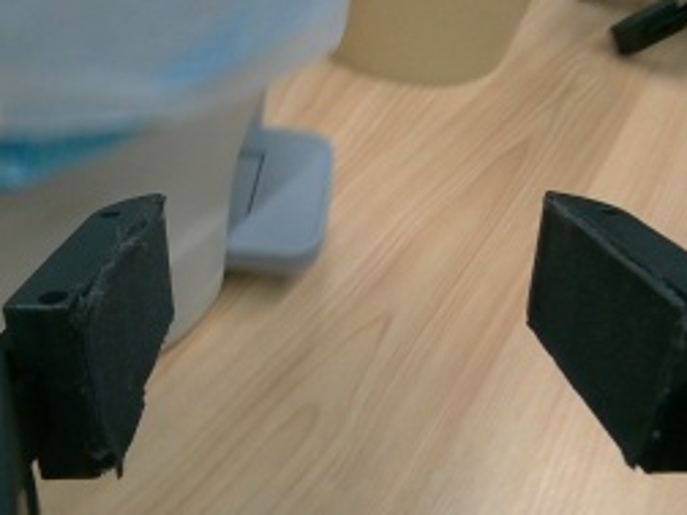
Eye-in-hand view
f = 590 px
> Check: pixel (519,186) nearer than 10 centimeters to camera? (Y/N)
N.
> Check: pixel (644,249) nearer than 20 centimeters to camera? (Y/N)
Y.
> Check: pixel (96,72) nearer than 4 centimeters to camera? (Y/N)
N.
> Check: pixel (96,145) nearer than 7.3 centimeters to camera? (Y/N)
N.
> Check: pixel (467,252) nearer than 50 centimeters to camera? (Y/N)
Y.
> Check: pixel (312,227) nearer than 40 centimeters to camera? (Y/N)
Y.
